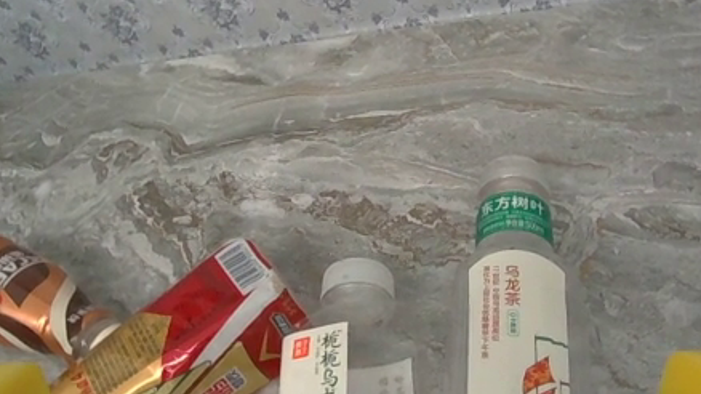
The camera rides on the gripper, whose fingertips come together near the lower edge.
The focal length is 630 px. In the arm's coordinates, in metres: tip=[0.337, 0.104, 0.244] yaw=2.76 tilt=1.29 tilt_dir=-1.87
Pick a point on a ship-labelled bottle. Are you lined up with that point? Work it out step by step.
Ship-labelled bottle: pixel (516, 389)
Where the gripper would land if lowered vertically: below the image
Gap right in the image: about 0.022 m
Gap up in the image: about 0.074 m
Image right, in the arm's axes = (cos(yaw), sin(yaw)) = (cos(2.76), sin(2.76)) = (-0.928, 0.372)
Image up, in the arm's axes = (-sin(yaw), cos(yaw)) = (-0.372, -0.928)
Move = gap right * image right + gap up * image up = 0.022 * (-0.928, 0.372) + 0.074 * (-0.372, -0.928) = (-0.048, -0.060) m
Goal = tip + move = (0.337, 0.104) + (-0.048, -0.060) = (0.289, 0.044) m
Distance to move = sqrt((-0.048)^2 + (-0.060)^2) = 0.077 m
Lined up (within 0.02 m)? 0.077 >= 0.02, so no
